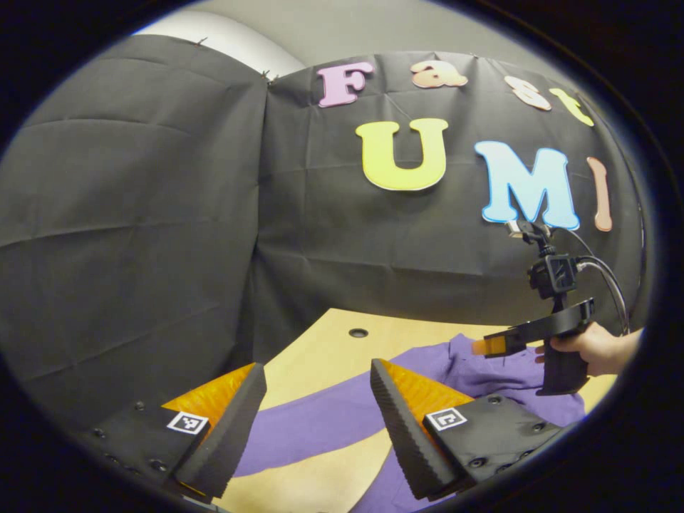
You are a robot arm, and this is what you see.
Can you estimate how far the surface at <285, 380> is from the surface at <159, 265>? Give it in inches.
Approx. 23.7 in.
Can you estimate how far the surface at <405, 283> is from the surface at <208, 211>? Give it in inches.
Approx. 32.0 in.
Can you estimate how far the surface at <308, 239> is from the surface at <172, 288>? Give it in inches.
Approx. 22.6 in.
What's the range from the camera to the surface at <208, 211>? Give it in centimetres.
Approx. 78.0 cm.
